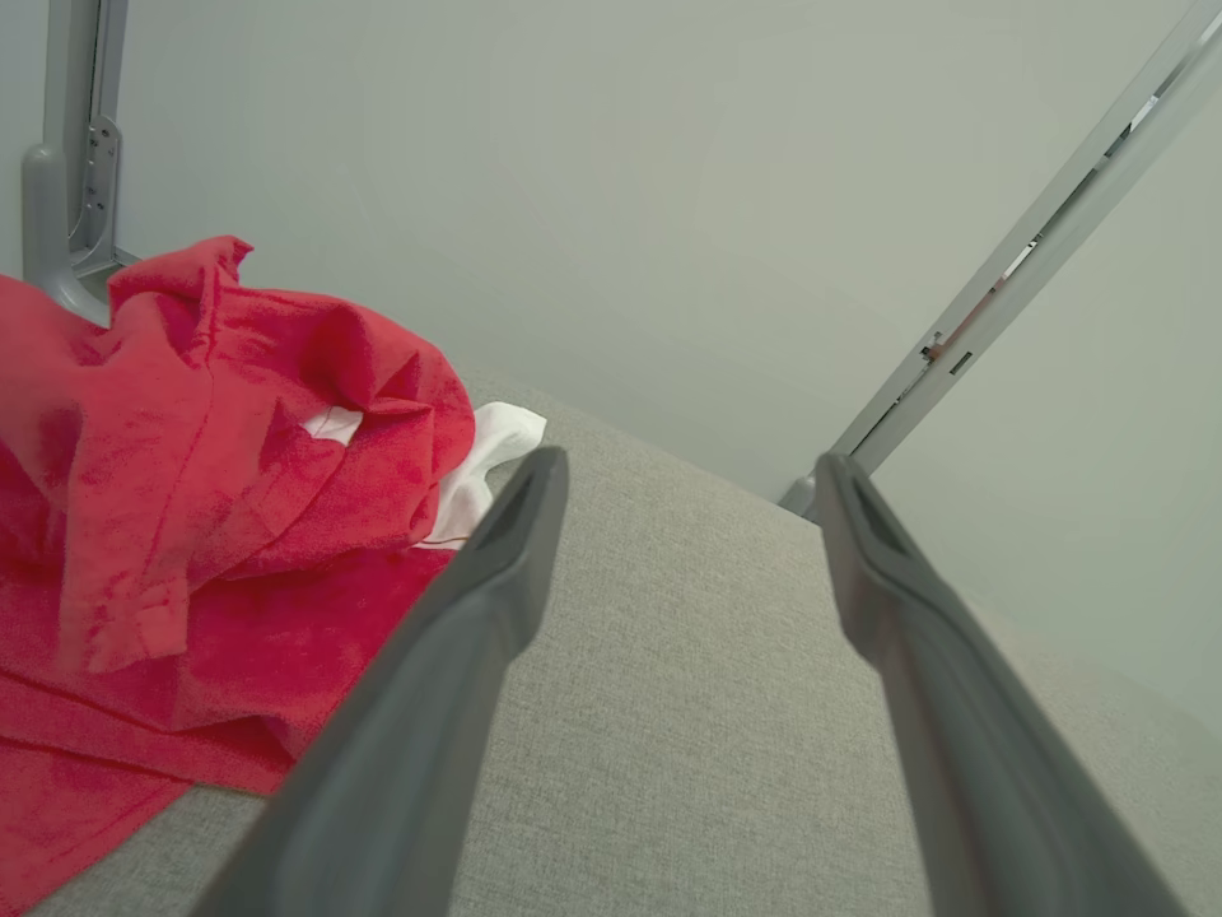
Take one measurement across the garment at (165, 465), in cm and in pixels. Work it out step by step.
Actual span ≈ 17.2 cm
Edge pixels: (165, 256), (165, 803)
Apparent span = 803 − 256 = 547 px
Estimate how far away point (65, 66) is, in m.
0.583
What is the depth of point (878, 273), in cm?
73.7
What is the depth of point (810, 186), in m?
0.692
